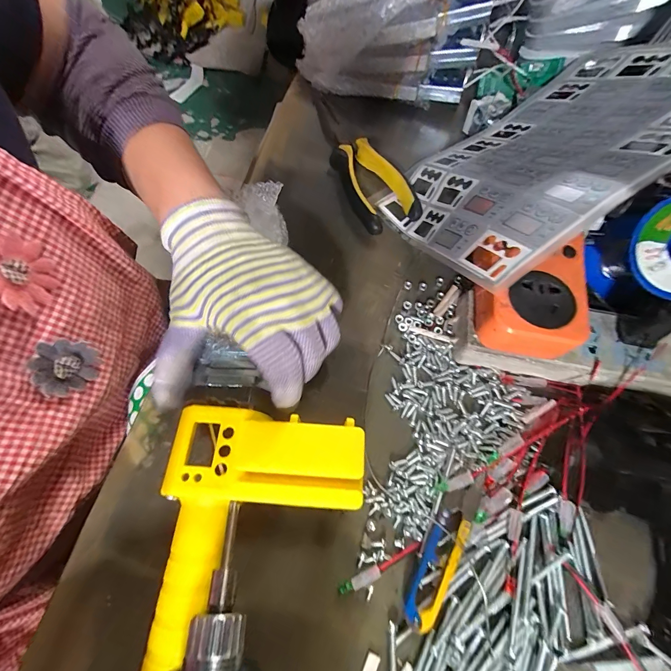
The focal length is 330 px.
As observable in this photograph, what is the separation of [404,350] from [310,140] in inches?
9.77

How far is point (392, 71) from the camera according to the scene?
0.340 meters

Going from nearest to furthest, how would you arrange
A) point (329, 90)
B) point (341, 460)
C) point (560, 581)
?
point (341, 460) → point (560, 581) → point (329, 90)

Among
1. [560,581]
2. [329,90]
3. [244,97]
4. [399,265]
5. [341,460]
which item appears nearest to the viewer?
[341,460]

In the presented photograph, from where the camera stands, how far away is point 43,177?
18.0cm

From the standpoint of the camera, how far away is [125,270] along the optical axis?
23.2cm

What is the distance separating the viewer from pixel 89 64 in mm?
235

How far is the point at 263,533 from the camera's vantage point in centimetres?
20.1

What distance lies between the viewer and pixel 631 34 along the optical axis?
0.317m

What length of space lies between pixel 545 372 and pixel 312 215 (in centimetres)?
24.0

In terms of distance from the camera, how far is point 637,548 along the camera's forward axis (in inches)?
8.54

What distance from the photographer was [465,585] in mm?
208

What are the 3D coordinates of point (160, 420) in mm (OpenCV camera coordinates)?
(-128, 62, 238)

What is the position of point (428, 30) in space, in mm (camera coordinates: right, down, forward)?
(86, -285, 305)

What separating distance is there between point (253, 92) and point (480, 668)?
1.877m

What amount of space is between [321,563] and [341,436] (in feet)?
0.290

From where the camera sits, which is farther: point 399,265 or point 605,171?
point 399,265

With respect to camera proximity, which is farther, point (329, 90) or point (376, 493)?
point (329, 90)

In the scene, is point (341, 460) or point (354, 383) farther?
point (354, 383)

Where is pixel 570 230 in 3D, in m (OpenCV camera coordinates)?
(0.142, -0.064, 0.198)

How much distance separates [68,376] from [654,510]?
384 mm

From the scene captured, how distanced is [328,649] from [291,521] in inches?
2.80

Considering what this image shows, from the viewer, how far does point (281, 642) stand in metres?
0.187
